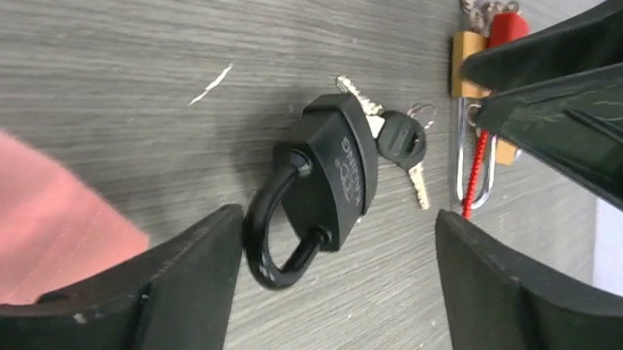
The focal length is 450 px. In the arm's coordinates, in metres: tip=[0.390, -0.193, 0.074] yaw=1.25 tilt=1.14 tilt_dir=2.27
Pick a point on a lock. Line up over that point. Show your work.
Lock: pixel (323, 180)
Going straight down, the gripper lands at: (236, 205)
Error right in the picture ≈ 0.011 m
Error up in the picture ≈ 0.011 m
Picture right, in the arm's axes = (cos(yaw), sin(yaw)) = (cos(1.25), sin(1.25)) = (0.315, 0.949)
Picture up, in the arm's axes = (-sin(yaw), cos(yaw)) = (-0.949, 0.315)
Move = error right · picture right + error up · picture up = 0.011 · (0.315, 0.949) + 0.011 · (-0.949, 0.315) = (-0.007, 0.014) m
New position = tip + move = (0.390, -0.193) + (-0.007, 0.014) = (0.383, -0.179) m
Distance to move = √((-0.007)² + 0.014²) = 0.016 m
Lined up before the move (within 0.02 m)? 0.016 < 0.02, so yes
